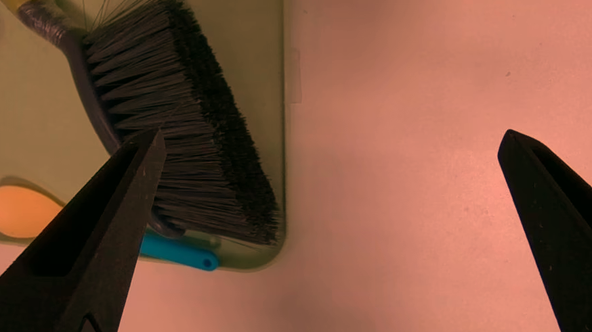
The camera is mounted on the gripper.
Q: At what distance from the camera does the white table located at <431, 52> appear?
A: 0.248 m
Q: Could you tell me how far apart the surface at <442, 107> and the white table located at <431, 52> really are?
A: 0.032 m
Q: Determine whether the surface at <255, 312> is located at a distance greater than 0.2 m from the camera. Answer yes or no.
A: yes
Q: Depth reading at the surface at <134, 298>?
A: 0.330 m
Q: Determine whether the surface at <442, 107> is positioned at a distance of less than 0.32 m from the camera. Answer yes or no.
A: yes
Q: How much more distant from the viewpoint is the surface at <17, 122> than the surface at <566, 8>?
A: 0.077 m
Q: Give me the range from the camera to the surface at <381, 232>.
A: 0.278 m
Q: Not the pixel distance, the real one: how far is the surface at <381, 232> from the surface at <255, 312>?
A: 0.108 m
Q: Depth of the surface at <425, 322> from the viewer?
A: 0.287 m
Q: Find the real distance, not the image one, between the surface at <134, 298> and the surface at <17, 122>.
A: 0.152 m
